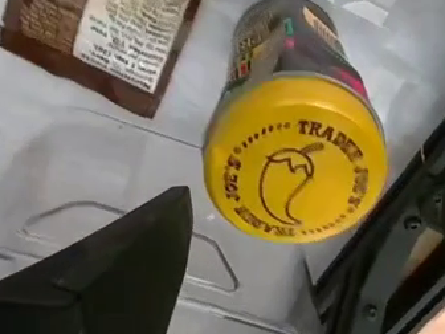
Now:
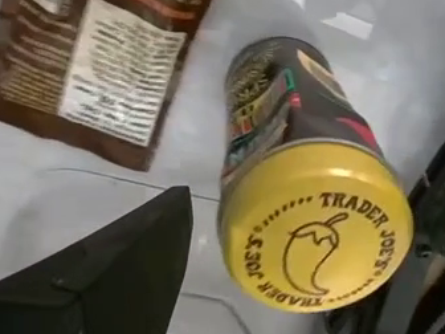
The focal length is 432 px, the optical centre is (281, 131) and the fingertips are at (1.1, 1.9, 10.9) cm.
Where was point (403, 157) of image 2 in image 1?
[403, 131]
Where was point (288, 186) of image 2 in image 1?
[268, 111]
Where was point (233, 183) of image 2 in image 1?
[220, 108]
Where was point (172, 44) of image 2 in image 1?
out of view
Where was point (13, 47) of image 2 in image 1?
out of view
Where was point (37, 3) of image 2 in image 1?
out of view
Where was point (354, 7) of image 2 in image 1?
out of view
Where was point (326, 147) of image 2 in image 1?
[310, 81]
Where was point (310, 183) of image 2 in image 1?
[290, 110]
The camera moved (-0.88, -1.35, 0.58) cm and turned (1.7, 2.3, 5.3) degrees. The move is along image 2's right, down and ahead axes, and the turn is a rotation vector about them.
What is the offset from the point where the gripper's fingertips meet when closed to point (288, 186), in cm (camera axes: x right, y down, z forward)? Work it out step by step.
Same point in image 1: (268, 111)
Lens distortion: small
With the camera's turn undone = (268, 111) rotated by (-1.7, -2.3, -5.3) degrees = (249, 126)
Parallax in y = 126 - 186 = -60 px
Pixels from centre = 126 - 131 = -5 px
Depth = (focal length × move down - pixels from centre × move ahead) / parallax = (432 × (-1.35) - (-5) × 0.58) / (-60) = (-583.2 - (-2.9)) / (-60) = -580.3 / (-60) = 9.7 cm
Right of the camera = (x - centre x) × depth / focal length = (288 - 281) × 9.7 / 432 = 0.2 cm
Down from the camera = (y - centre y) × depth / focal length = (186 - 131) × 9.7 / 432 = 1.2 cm
Offset = (right, down, depth) - fingertips = (0.2, 1.2, 9.7) - (1.1, 1.9, 10.9) = (-0.9, -0.7, -1.2) cm
Would closing now pinch that exact spot? maybe
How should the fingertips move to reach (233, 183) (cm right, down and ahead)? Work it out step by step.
Same point in image 1: (220, 108)
Lens distortion: small
With the camera's turn undone = (220, 108) rotated by (-1.7, -2.3, -5.3) degrees = (201, 127)
Parallax in y = 127 - 183 = -56 px
Pixels from centre = 127 - 131 = -4 px
Depth = (focal length × move down - pixels from centre × move ahead) / parallax = (432 × (-1.35) - (-4) × 0.58) / (-56) = (-583.2 - (-2.32)) / (-56) = -580.88 / (-56) = 10.4 cm
Right of the camera = (x - centre x) × depth / focal length = (233 - 281) × 10.4 / 432 = -1.2 cm
Down from the camera = (y - centre y) × depth / focal length = (183 - 131) × 10.4 / 432 = 1.3 cm
Offset = (right, down, depth) - fingertips = (-1.2, 1.3, 10.4) - (1.1, 1.9, 10.9) = (-2.3, -0.6, -0.5) cm
Would closing now pinch that exact spot? maybe
